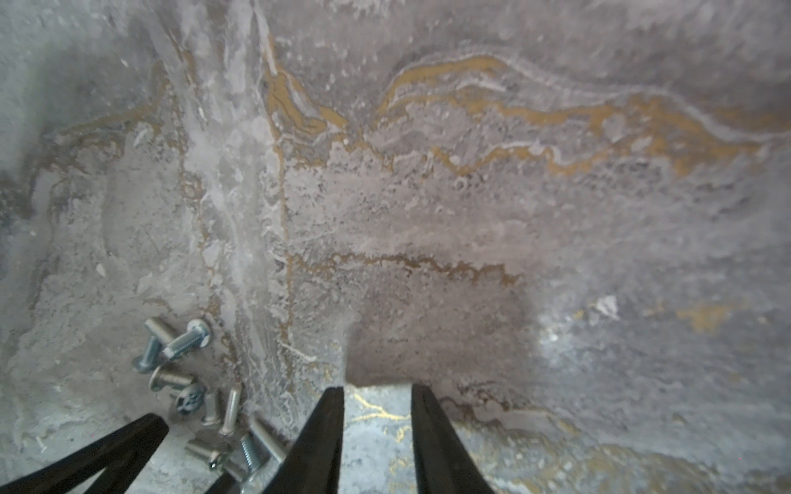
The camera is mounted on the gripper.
Could you tell me how far to the left or right the small silvery screw at pixel (144, 364) is from the fingers?
Answer:
left by 112 mm
how far do the fingers have to go forward to get to the small silvery screw at pixel (144, 364)
Answer:
29 mm
